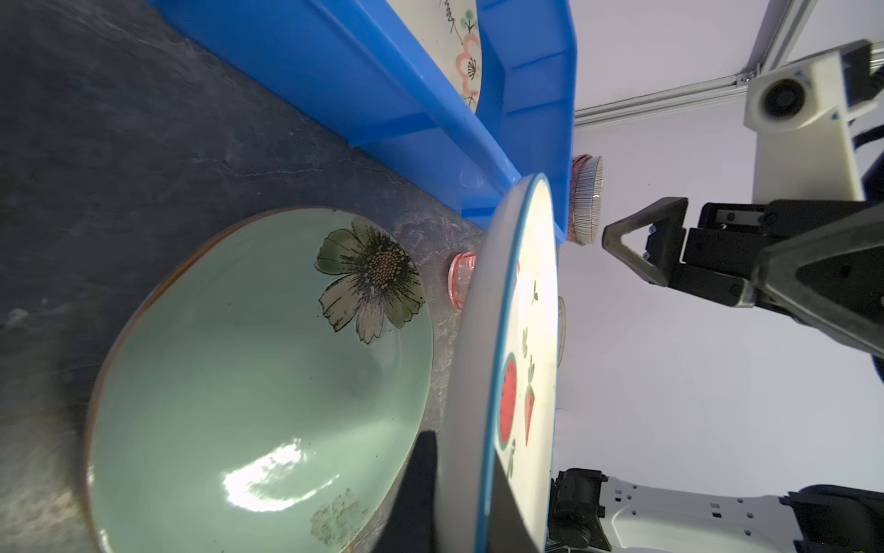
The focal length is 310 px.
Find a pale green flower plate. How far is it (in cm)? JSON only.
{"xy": [262, 386], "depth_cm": 15.9}
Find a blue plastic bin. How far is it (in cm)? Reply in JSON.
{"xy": [336, 54], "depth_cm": 12.9}
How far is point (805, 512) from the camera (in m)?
0.324
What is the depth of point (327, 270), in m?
0.190
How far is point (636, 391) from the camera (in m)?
0.688
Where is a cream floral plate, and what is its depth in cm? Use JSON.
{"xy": [440, 21], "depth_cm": 28.2}
